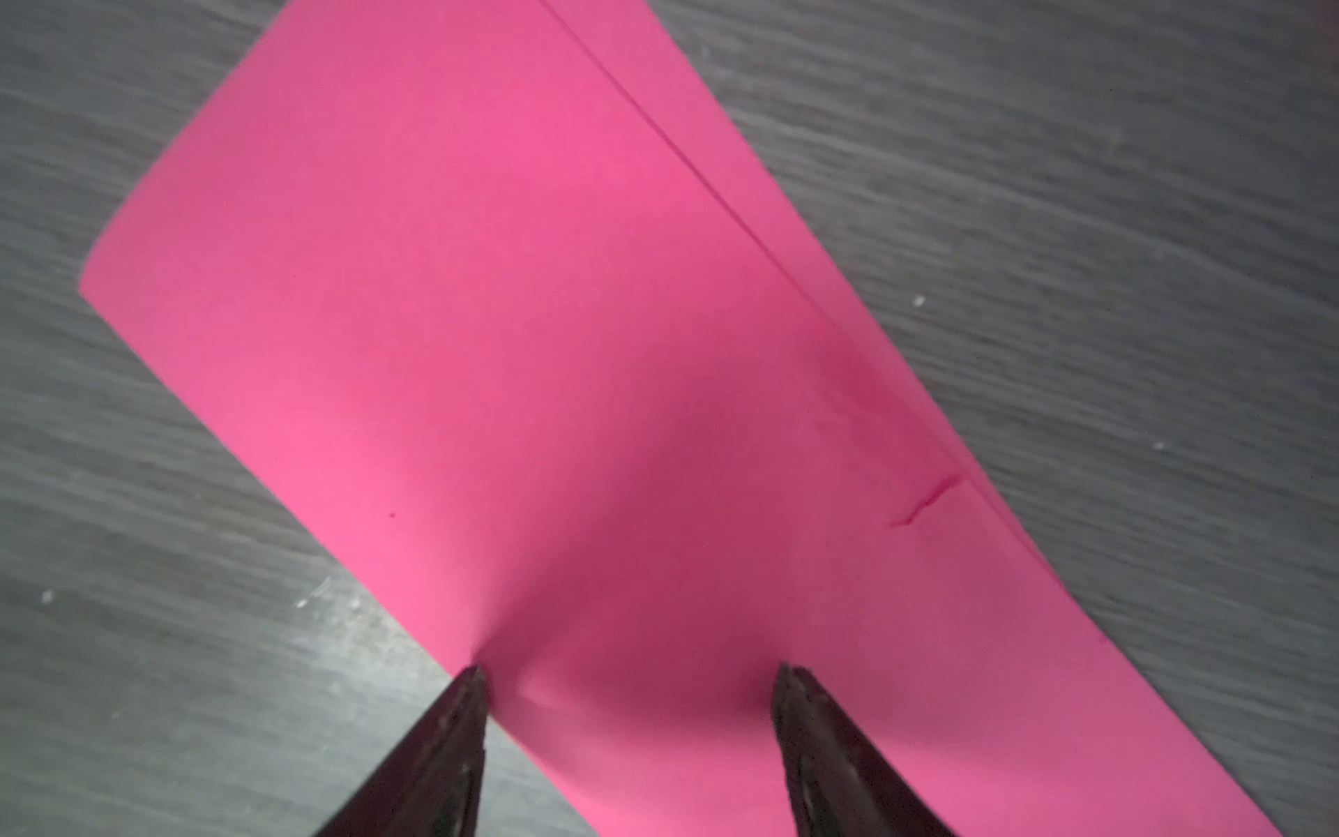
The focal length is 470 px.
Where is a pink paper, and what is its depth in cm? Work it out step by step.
Location: (467, 271)
Endpoints: (494, 698), (876, 327)
Size in the image = √((876 - 494)² + (698 - 327)²) = 533 px
Actual size ≈ 10.2 cm
Distance = focal length × actual size / size in the image = 470 × 10.2 / 533 = 9.0 cm
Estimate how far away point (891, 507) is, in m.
0.090
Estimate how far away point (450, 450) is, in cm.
9.1
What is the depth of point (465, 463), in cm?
9.1
